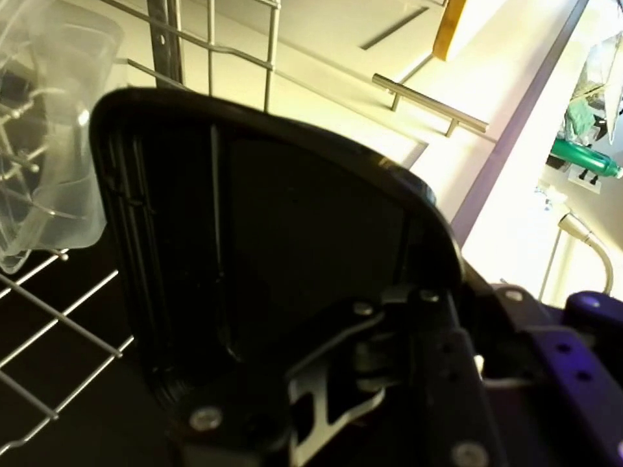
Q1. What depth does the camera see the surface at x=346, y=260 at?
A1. 17.8 centimeters.

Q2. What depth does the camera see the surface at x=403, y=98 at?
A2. 58.6 centimeters.

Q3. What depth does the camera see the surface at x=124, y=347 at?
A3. 38.7 centimeters.

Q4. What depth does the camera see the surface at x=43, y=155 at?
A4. 29.0 centimeters.

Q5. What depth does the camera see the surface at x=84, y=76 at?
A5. 29.4 centimeters.

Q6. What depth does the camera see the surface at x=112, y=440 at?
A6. 34.9 centimeters.

